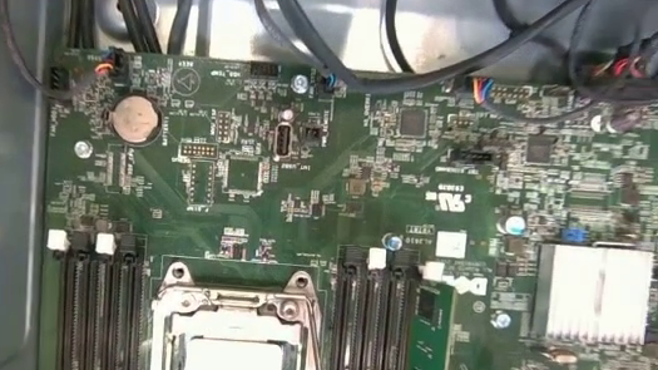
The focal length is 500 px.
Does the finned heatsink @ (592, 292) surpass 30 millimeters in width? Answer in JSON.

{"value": true}

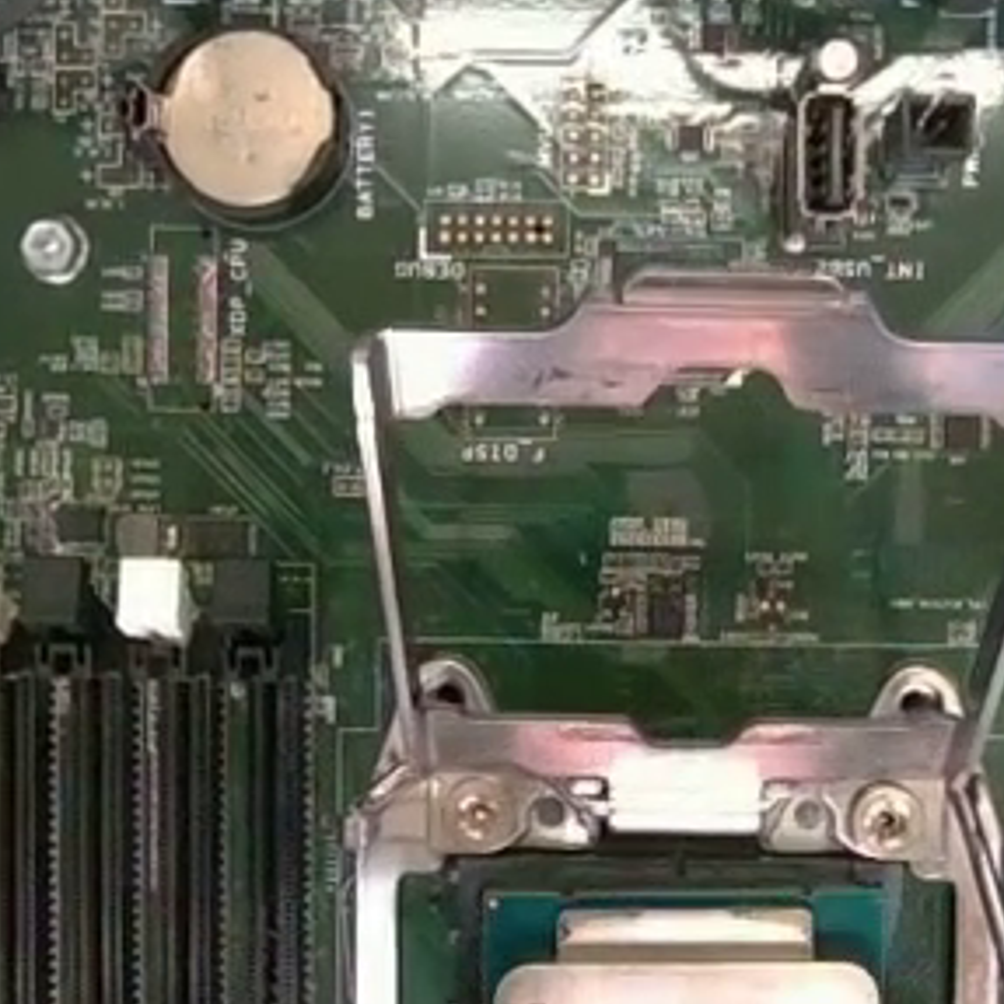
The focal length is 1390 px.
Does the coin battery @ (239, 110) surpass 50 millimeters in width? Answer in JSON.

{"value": false}

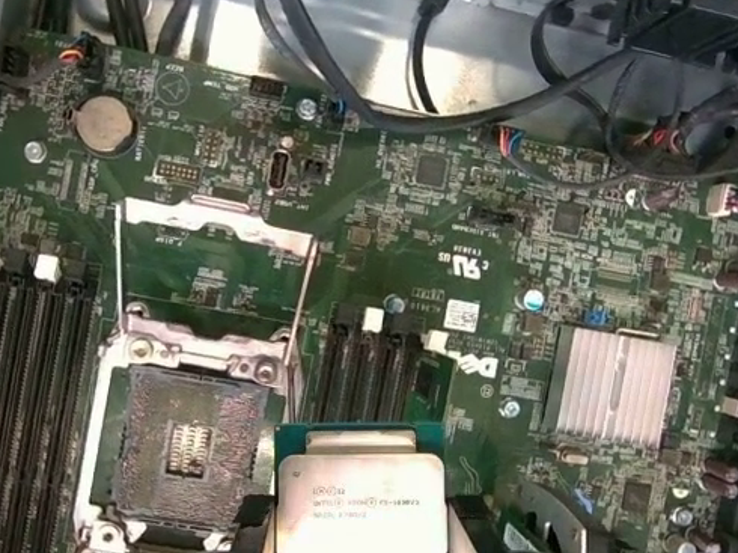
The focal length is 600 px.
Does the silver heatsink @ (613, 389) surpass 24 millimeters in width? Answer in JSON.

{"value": true}

